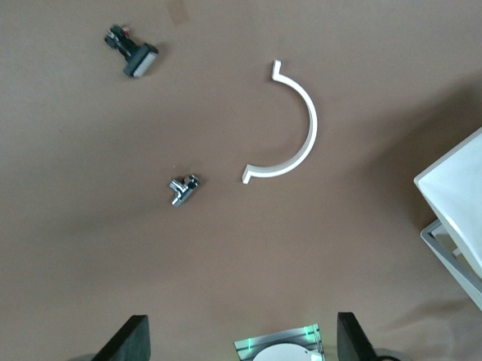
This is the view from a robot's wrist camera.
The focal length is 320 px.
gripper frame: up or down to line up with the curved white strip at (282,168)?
up

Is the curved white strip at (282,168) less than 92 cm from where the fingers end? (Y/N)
Y

